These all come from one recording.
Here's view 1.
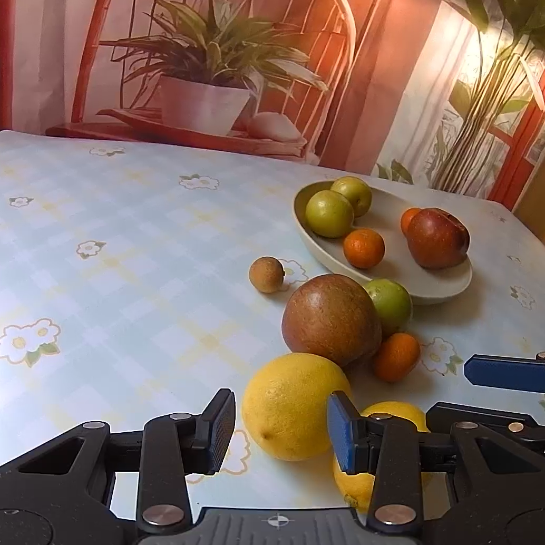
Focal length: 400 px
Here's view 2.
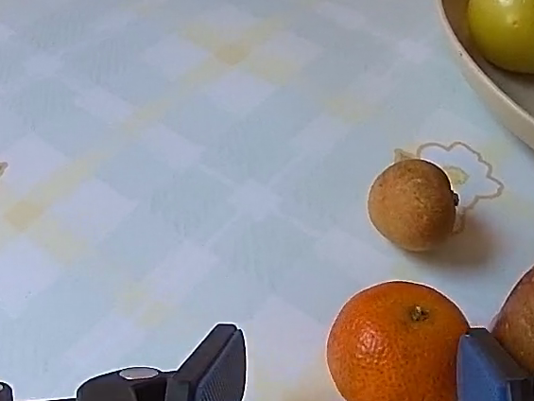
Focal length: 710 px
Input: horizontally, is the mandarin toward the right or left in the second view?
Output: right
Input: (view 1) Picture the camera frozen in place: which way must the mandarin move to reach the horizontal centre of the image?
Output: left
